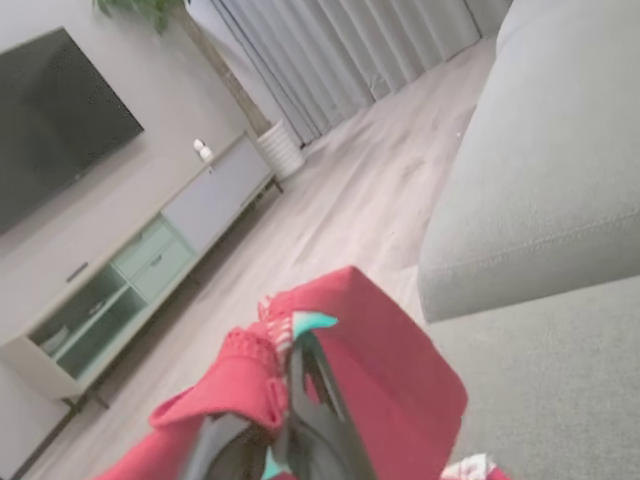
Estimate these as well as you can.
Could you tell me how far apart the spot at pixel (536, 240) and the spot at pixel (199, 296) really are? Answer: Close to 2.30 meters.
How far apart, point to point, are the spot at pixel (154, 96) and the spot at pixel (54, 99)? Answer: Straight line: 0.76 meters.
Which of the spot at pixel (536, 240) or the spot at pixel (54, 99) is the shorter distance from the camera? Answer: The spot at pixel (536, 240) is nearer the lens.
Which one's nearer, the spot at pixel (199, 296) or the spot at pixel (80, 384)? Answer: The spot at pixel (80, 384) is closer.
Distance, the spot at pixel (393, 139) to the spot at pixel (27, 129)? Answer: My estimate is 1.99 meters.
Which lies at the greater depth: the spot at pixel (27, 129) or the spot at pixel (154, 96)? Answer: The spot at pixel (154, 96).
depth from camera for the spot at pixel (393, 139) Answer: That's 2.87 meters.
